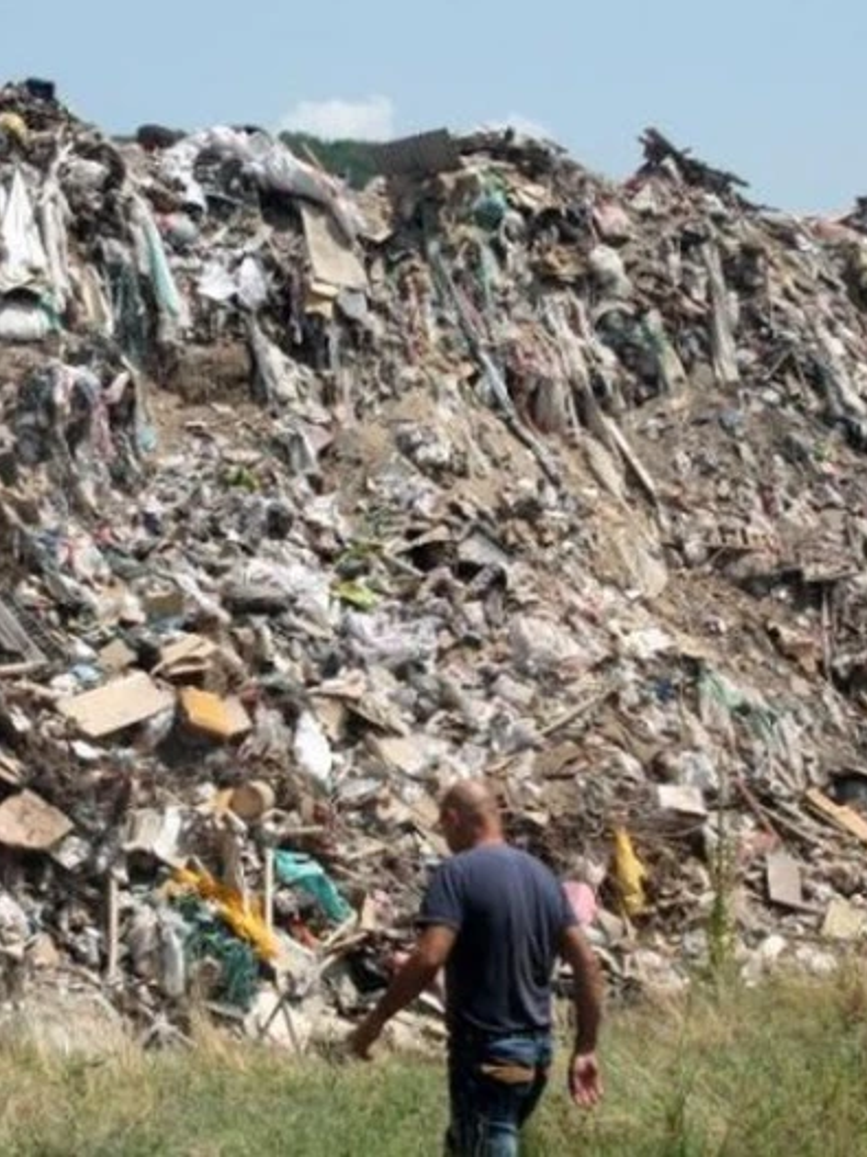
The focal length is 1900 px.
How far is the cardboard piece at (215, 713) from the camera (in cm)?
1009.4
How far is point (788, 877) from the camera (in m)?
11.30
